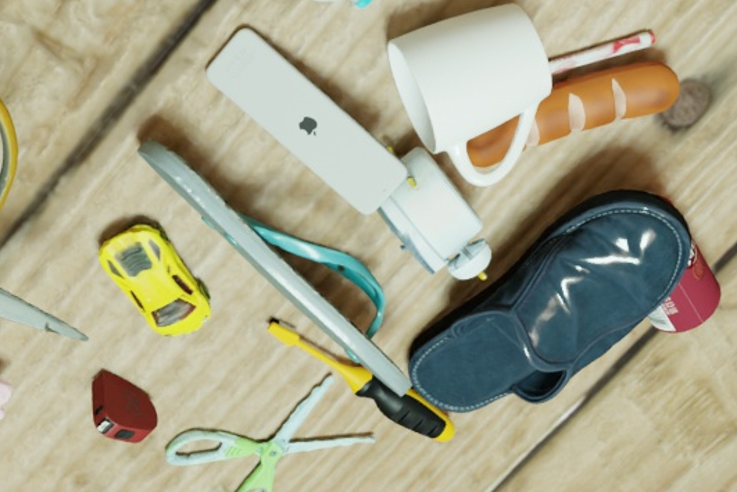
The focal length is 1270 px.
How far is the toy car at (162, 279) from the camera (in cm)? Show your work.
Edges: (119, 232), (196, 330)
Real size ≈ 8.9 cm
Size in the image = √((196 - 119)² + (330 - 232)²) = 125 px
Distance = focal length · real size / size in the image = 1270 · 8.9 / 125 = 90.4 cm
